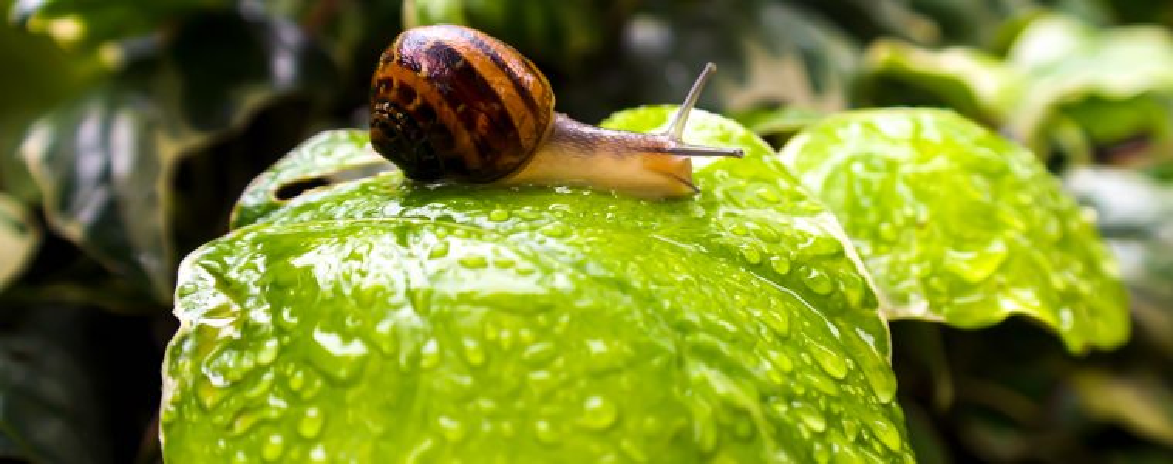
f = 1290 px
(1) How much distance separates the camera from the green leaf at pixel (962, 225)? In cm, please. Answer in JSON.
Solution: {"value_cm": 21.0}
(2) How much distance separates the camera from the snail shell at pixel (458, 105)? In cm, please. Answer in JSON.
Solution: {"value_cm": 18.4}
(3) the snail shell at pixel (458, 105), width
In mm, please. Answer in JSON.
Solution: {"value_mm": 26}
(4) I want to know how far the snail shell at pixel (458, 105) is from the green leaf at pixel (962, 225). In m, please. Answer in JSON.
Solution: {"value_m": 0.085}
